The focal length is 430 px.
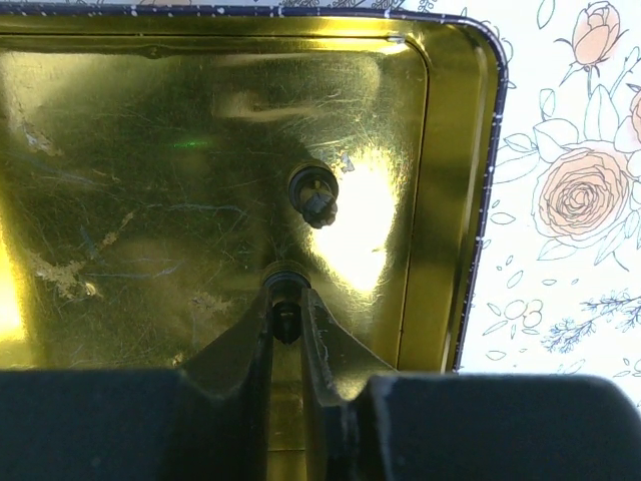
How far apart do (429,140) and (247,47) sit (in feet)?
0.216

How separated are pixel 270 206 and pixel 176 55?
57 millimetres

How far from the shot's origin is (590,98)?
0.520 ft

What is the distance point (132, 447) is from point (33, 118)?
142 millimetres

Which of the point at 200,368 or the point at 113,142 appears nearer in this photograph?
the point at 200,368

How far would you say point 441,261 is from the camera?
0.454ft

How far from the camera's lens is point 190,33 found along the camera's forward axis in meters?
0.129

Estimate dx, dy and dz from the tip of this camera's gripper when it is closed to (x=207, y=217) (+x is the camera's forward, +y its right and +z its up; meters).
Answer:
(0.004, -0.029, 0.028)

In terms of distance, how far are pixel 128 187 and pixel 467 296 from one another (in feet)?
0.372

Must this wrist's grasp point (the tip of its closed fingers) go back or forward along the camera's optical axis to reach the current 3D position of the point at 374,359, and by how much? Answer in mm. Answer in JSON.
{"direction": "back", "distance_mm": 62}

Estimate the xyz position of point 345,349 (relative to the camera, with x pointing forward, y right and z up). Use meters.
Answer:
(0.091, 0.005, -0.023)

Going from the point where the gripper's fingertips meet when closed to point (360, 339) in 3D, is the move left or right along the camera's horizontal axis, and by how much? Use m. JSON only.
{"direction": "right", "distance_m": 0.027}

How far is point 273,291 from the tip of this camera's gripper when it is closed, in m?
0.007

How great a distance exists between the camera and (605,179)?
6.69 inches

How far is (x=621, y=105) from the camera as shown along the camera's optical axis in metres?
0.161

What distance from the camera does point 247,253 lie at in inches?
6.24

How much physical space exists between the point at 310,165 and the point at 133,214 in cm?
6.5

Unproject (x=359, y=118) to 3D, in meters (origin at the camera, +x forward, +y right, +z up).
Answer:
(0.147, 0.013, 0.041)

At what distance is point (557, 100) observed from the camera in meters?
0.157

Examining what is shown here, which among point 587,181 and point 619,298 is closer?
point 587,181

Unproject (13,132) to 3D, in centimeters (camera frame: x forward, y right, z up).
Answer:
(13.4, -10.0, 3.5)

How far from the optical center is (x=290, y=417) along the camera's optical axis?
0.185 meters

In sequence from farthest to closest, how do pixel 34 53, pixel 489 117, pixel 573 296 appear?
pixel 573 296, pixel 34 53, pixel 489 117

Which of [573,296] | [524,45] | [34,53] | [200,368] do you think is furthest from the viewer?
[573,296]

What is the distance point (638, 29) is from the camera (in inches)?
5.99

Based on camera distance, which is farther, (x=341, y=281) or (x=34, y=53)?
(x=341, y=281)

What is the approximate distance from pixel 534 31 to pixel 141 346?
0.594 feet
